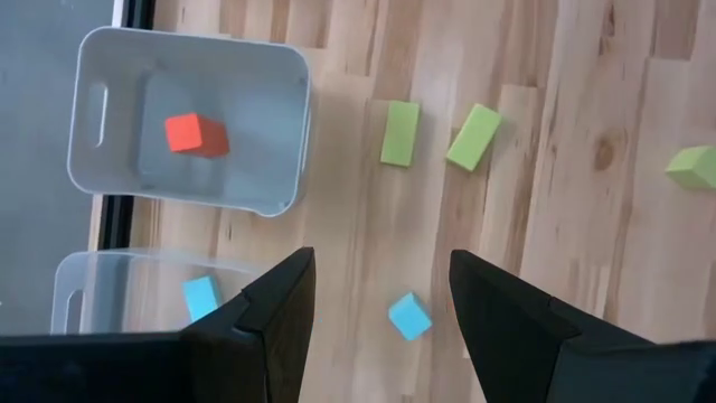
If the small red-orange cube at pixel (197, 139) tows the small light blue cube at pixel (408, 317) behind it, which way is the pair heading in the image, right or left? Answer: Left
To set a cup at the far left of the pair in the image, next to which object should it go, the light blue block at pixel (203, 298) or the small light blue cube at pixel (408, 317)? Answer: The light blue block
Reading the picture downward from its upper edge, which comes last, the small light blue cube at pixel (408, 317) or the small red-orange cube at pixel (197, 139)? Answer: The small light blue cube
